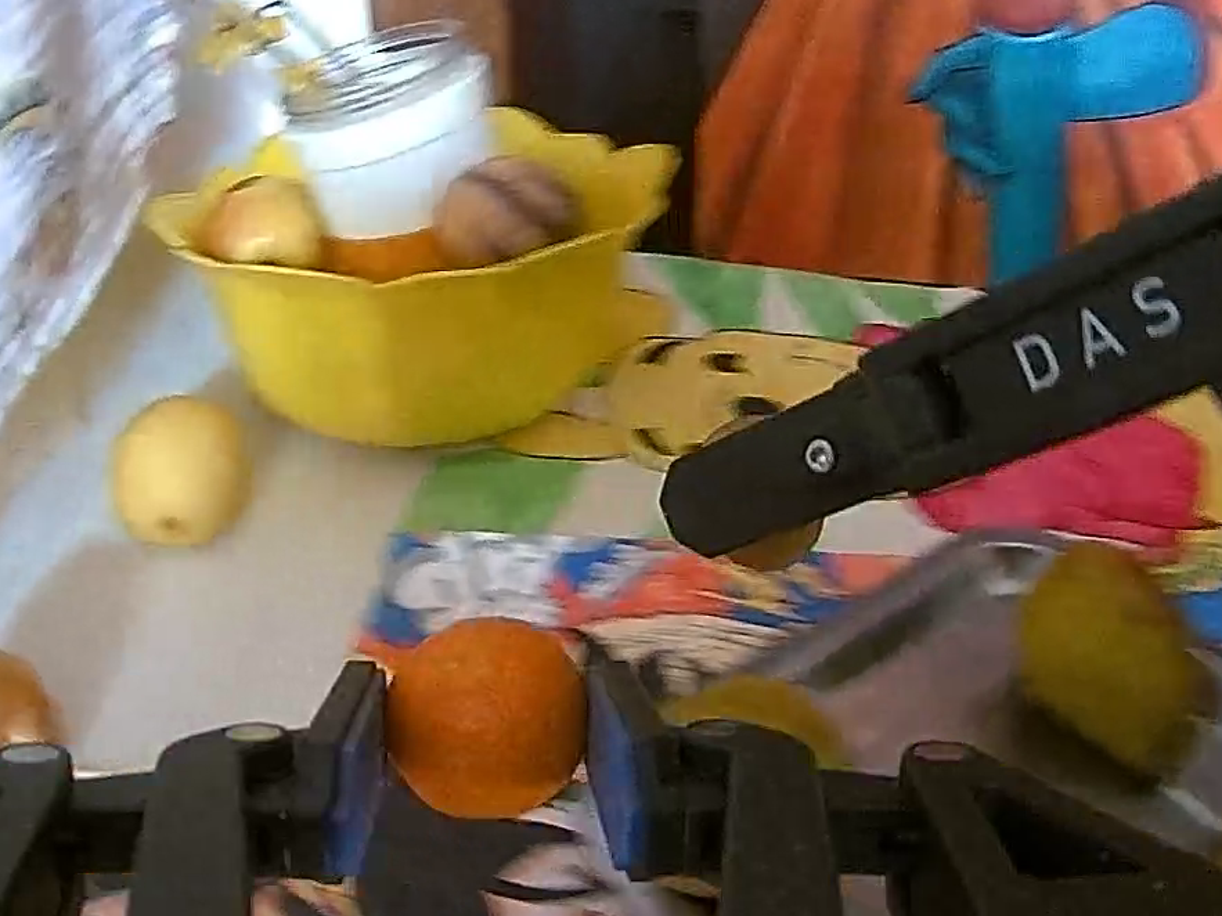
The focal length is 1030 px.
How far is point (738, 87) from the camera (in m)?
0.711
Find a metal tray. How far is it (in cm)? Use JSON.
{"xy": [918, 663], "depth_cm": 30.0}
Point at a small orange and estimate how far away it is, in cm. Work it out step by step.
Pixel: (487, 706)
Endpoints: (485, 619), (485, 817)
Apparent size = 817 − 619 = 198 px
Actual size ≈ 2.9 cm
Depth = focal length × actual size ÷ apparent size = 1030 × 2.9 ÷ 198 = 15.1 cm
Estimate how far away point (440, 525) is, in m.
0.380
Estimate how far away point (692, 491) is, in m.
0.165
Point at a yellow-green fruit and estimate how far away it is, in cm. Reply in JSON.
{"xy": [1102, 656], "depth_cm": 24.2}
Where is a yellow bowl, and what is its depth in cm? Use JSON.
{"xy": [433, 357], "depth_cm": 37.3}
